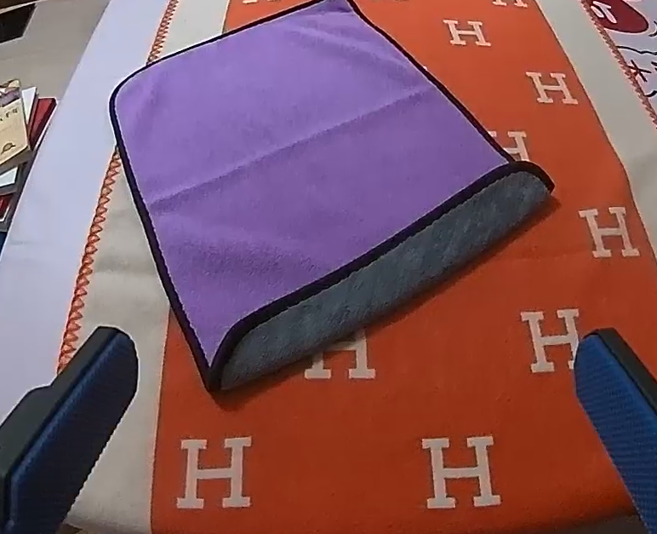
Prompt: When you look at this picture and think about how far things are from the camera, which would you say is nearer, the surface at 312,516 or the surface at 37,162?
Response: the surface at 312,516

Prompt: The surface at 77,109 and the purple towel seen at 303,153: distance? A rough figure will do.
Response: 25 cm

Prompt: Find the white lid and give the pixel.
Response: no white lid in this image

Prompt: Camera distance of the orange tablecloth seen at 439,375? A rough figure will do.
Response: 33 cm

